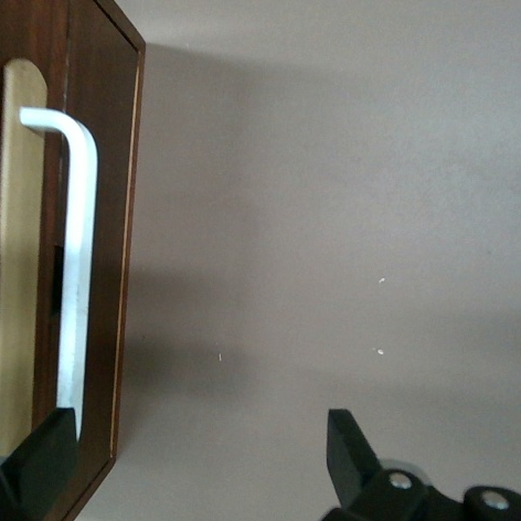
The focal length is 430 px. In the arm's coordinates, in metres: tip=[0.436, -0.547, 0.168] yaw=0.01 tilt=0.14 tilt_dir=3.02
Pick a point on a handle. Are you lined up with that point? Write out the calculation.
Handle: at (50, 120)
Spot straight below the gripper: (245, 332)
Error right in the image ≈ -0.068 m
Error up in the image ≈ 0.127 m
Image right, in the arm's axes = (cos(yaw), sin(yaw)) = (cos(0.01), sin(0.01)) = (1.000, 0.010)
Image up, in the arm's axes = (-sin(yaw), cos(yaw)) = (-0.010, 1.000)
Move = error right × image right + error up × image up = -0.068 × (1.000, 0.010) + 0.127 × (-0.010, 1.000) = (-0.069, 0.126) m
Goal = tip + move = (0.436, -0.547) + (-0.069, 0.126) = (0.367, -0.421) m
Length of the move = √((-0.069)² + 0.126²) = 0.144 m
Lined up (within 0.02 m)? 0.144 ≥ 0.02, so no
